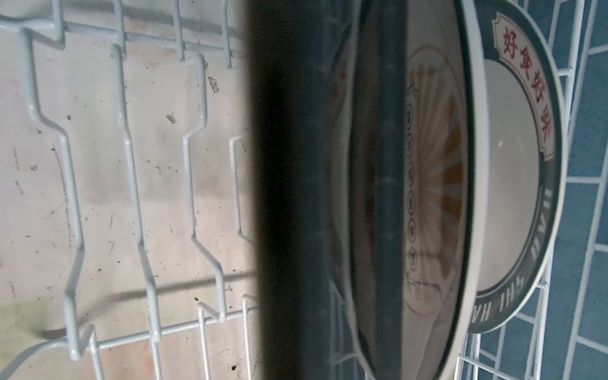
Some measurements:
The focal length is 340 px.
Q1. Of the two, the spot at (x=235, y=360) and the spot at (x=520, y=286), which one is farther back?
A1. the spot at (x=235, y=360)

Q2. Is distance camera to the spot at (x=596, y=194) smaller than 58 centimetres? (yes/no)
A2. yes

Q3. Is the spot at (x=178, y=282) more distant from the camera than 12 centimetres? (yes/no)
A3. yes

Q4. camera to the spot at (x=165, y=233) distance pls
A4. 22.7 centimetres

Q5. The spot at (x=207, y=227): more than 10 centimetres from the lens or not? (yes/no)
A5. yes

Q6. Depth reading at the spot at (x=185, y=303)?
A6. 23.3 centimetres

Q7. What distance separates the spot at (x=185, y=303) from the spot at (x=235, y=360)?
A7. 5.4 centimetres

